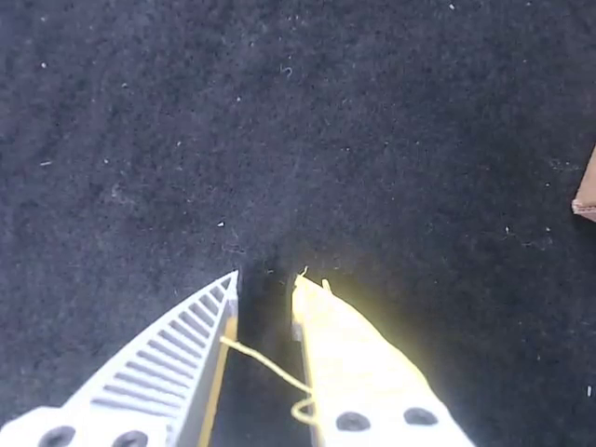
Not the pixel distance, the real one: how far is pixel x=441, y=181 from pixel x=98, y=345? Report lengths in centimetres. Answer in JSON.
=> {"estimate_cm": 13}
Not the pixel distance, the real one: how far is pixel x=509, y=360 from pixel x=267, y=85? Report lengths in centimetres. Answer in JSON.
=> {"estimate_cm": 13}
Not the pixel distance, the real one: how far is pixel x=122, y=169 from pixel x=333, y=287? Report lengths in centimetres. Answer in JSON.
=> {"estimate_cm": 8}
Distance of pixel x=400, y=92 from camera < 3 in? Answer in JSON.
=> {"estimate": false}
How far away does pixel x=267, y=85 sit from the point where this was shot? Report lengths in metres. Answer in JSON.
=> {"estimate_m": 0.15}
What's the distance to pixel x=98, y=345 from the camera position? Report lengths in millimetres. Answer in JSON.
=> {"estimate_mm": 142}
